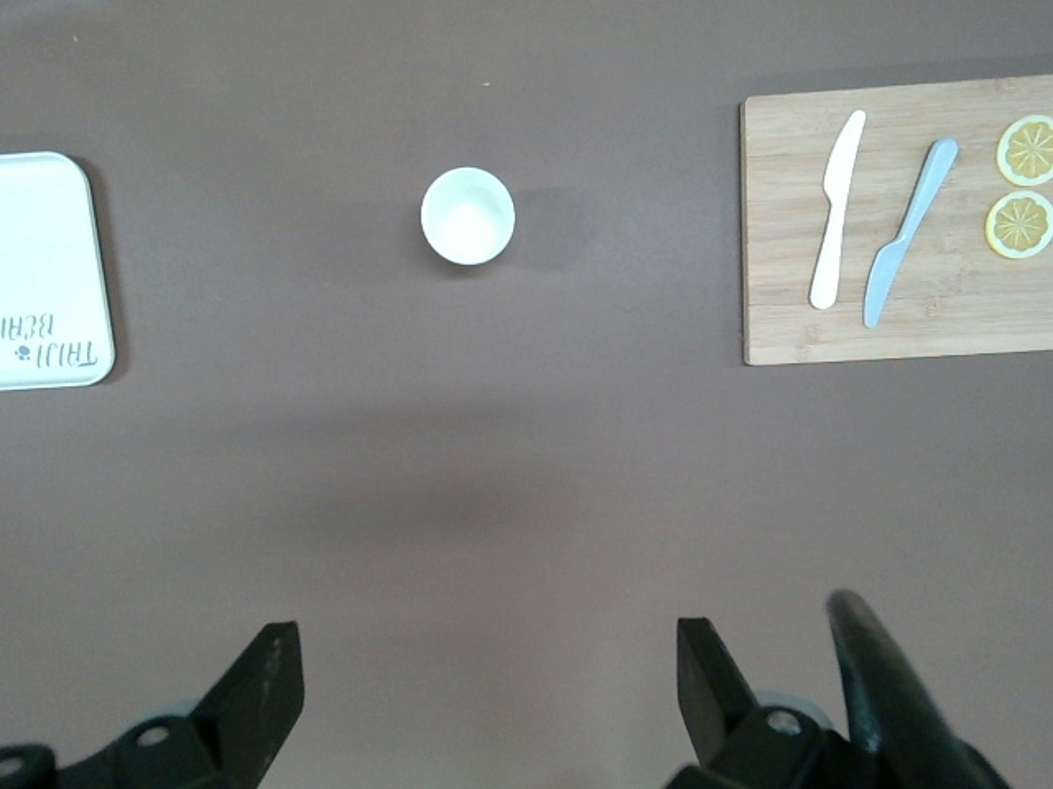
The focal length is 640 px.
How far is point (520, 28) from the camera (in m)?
0.57
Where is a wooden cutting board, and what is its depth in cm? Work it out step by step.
Pixel: (960, 299)
Edge pixels: (892, 87), (906, 356)
Size in pixels = √((906 − 892)² + (356 − 87)²) = 269 px
Physical size ≈ 23.7 cm
Distance from the camera = focal length × physical size / size in pixels = 640 × 23.7 / 269 = 56.4 cm
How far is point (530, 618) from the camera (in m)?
0.64
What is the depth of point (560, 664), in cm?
65.0
